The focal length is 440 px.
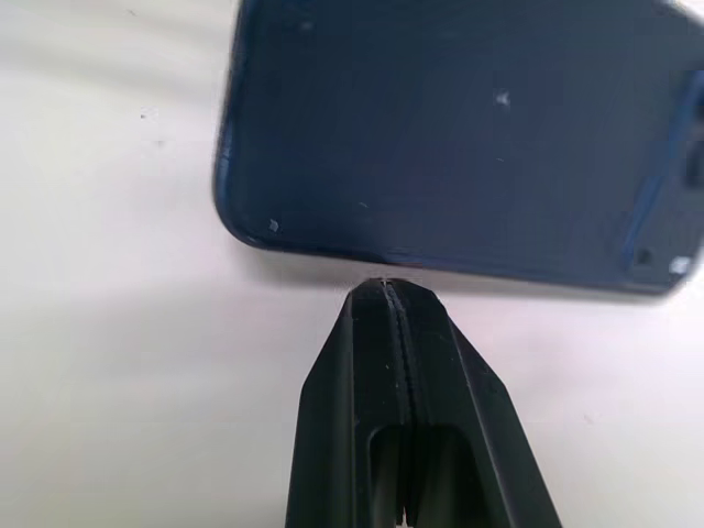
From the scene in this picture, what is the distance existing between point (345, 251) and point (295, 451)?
4.8 centimetres

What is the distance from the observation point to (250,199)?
8.9 centimetres

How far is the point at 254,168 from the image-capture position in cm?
8.9

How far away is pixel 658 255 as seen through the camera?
143 millimetres

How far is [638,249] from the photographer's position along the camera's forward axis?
139mm

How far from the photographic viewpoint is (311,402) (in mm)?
64

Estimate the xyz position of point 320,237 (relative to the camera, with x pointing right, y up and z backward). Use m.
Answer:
(-0.006, 0.006, -0.094)

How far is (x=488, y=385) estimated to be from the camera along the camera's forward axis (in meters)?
0.066

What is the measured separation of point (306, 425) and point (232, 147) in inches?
2.22

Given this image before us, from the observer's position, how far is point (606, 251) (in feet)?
0.434

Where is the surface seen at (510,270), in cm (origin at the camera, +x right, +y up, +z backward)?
(4.4, -0.2, -11.6)

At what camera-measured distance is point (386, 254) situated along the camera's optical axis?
10.1cm

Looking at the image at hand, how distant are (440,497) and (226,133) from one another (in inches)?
2.97

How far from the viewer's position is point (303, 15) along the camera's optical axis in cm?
8.9

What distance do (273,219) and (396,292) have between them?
30 mm

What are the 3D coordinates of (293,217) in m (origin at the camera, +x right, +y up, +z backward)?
(-0.011, 0.010, -0.092)
